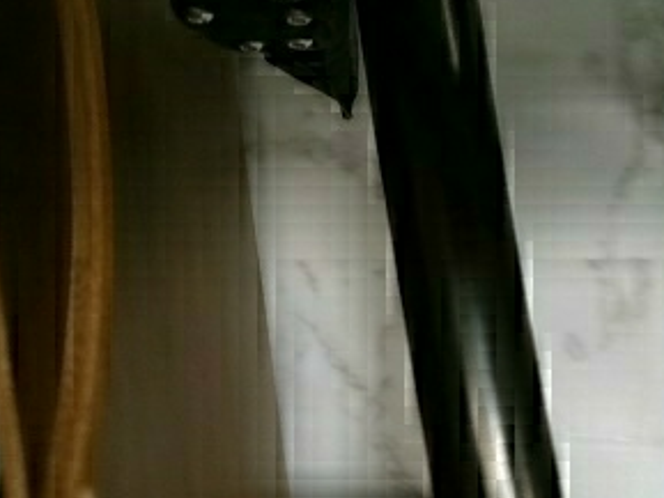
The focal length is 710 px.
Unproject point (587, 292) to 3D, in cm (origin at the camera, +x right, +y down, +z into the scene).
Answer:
(7.0, 1.2, 18.9)

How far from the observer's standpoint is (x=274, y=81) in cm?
21.0

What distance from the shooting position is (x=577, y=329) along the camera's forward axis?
0.19m

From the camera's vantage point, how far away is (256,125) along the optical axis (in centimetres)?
21.0

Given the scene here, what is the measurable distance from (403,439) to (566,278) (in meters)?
0.06

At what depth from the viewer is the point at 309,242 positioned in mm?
204

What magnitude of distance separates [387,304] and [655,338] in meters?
0.07

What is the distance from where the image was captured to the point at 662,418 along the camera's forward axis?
18.4cm

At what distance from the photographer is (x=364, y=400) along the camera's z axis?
0.20 m

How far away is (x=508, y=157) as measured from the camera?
0.20 metres

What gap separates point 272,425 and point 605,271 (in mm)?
102

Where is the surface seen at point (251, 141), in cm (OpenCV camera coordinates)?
(-2.3, -3.2, 21.0)

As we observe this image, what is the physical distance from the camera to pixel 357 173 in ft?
0.67

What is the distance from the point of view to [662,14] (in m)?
0.19

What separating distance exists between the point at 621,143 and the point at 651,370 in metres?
0.06

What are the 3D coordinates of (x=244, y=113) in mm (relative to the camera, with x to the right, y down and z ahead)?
(-25, -40, 211)

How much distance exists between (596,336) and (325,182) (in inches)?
3.42
